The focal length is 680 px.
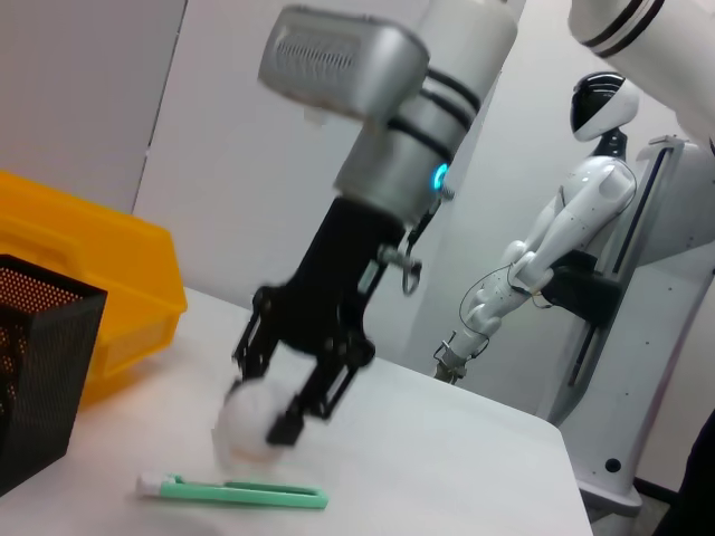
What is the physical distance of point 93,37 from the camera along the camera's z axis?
0.701 meters

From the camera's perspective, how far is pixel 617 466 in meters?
2.063

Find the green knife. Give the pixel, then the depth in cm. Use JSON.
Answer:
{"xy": [240, 491], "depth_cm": 43.2}

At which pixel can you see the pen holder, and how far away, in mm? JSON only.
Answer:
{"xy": [39, 357], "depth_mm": 360}

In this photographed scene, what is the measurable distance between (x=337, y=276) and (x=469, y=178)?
7.663 feet

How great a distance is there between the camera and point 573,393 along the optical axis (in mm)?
2068

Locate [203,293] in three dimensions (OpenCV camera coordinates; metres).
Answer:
(-0.189, 0.029, 0.884)

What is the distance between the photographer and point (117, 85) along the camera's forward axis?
0.777 meters

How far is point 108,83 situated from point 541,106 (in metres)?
2.113

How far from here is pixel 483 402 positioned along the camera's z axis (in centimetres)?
80.4

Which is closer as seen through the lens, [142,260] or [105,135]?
[142,260]

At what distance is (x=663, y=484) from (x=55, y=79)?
2897 mm

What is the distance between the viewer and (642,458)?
2846 millimetres

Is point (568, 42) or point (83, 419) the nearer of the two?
point (83, 419)

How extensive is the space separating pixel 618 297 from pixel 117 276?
1.715 metres

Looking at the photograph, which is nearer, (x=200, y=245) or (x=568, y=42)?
(x=200, y=245)

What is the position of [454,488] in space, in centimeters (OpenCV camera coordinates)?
(8.4, 17.6, 55.4)

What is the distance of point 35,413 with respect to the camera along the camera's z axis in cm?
37.6

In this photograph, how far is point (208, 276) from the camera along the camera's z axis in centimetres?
91.5
